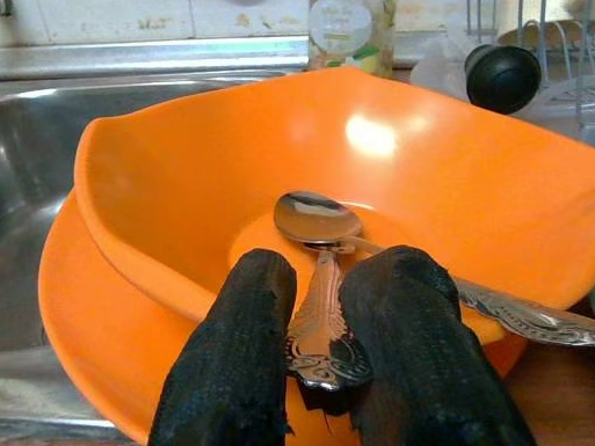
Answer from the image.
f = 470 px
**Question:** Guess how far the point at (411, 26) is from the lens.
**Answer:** around 20.1 in

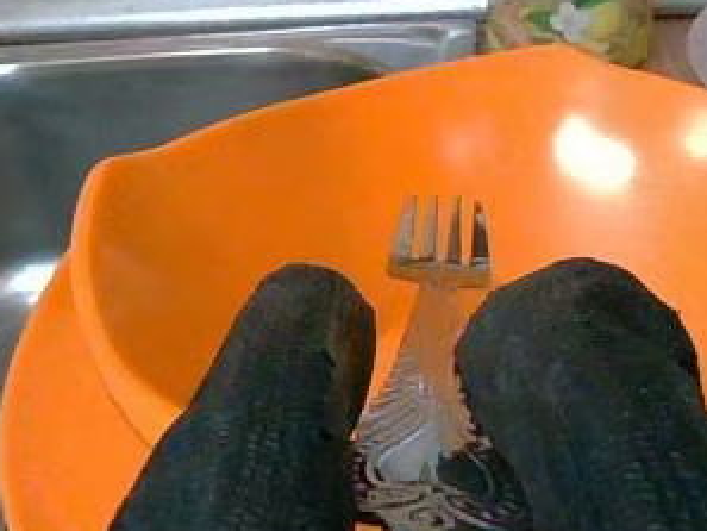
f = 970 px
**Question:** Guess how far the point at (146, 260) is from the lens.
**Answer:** around 8.5 in

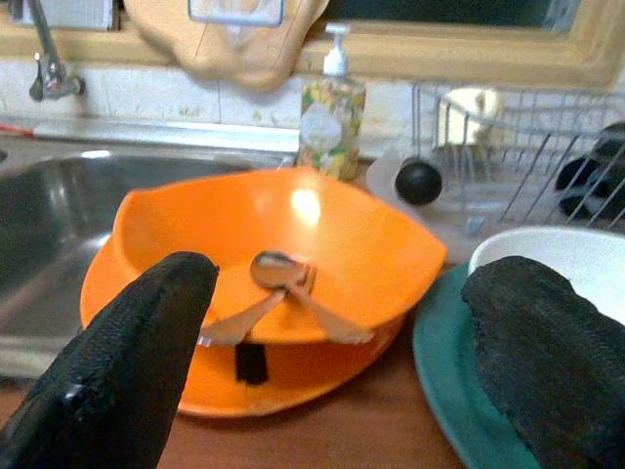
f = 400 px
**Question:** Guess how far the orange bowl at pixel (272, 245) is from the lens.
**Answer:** around 12.2 in

